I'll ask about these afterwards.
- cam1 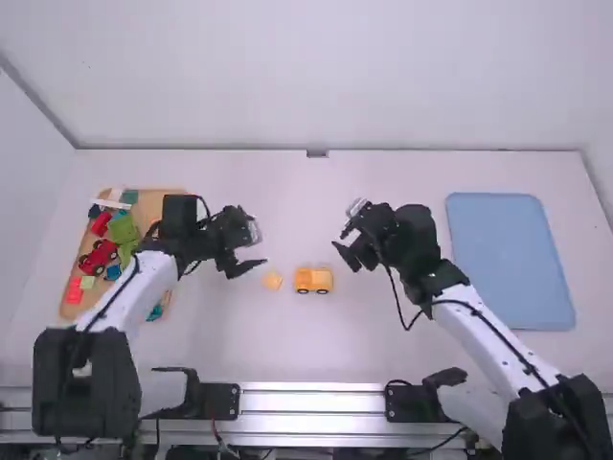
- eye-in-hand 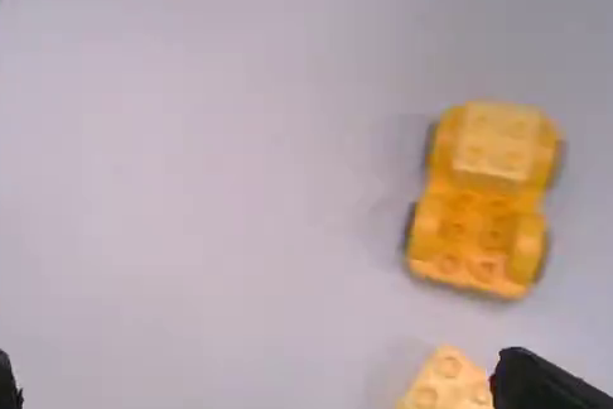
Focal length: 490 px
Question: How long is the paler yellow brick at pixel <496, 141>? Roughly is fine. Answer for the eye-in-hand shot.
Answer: Around 4in long.

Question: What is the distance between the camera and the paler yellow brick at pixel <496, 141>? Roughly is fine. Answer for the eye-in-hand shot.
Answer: About 9in from the camera.

